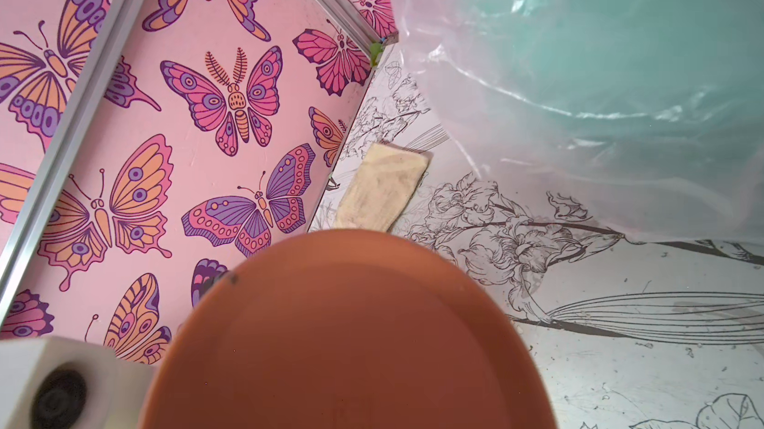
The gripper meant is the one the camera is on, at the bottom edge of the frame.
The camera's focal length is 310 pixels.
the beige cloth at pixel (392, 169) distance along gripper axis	421 mm.
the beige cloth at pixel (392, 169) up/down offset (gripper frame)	Down by 40 mm.
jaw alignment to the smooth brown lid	Right by 0 mm, then up by 32 mm.
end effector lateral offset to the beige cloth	Right by 74 mm.
